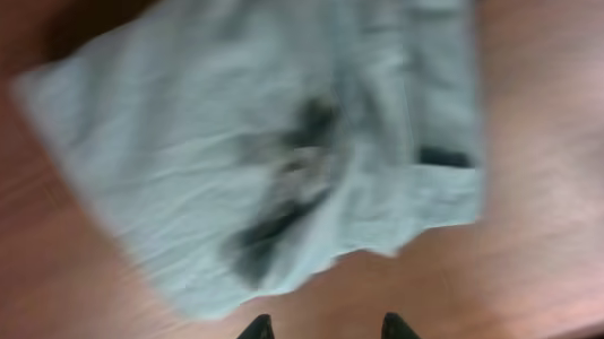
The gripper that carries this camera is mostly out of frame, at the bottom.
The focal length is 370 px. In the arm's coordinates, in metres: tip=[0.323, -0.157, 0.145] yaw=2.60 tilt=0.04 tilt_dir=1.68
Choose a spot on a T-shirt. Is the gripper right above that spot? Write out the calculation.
T-shirt: at (274, 146)
Where the gripper would land: (324, 156)
Error right in the picture: about -0.027 m
Error up in the picture: about 0.008 m
Picture right, in the arm's axes = (cos(yaw), sin(yaw)) = (cos(2.60), sin(2.60)) = (-0.857, 0.516)
Picture up, in the arm's axes = (-sin(yaw), cos(yaw)) = (-0.516, -0.857)
Move = error right * picture right + error up * picture up = -0.027 * (-0.857, 0.516) + 0.008 * (-0.516, -0.857) = (0.019, -0.021) m
Goal = tip + move = (0.323, -0.157) + (0.019, -0.021) = (0.342, -0.178) m
Distance to move = sqrt(0.019^2 + (-0.021)^2) = 0.028 m
Lined up (within 0.02 m)? 0.028 >= 0.02, so no
